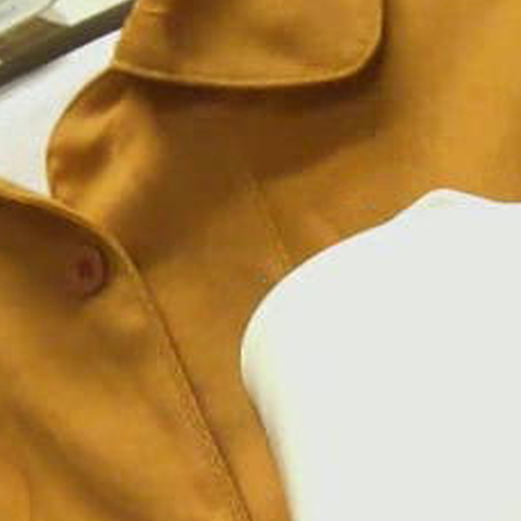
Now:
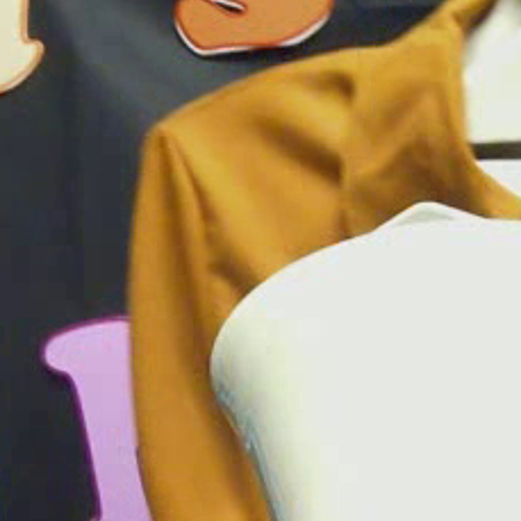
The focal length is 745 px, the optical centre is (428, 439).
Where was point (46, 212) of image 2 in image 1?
out of view
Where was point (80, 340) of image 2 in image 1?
out of view
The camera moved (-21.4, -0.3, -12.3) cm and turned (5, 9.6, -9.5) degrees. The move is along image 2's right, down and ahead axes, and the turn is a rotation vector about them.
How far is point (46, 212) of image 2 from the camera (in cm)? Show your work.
Match in image 1: out of view, so can't triangulate
Depth by eye ≈ 76.8 cm
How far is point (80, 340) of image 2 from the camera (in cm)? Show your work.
Match in image 1: out of view, so can't triangulate
Depth by eye ≈ 80.6 cm
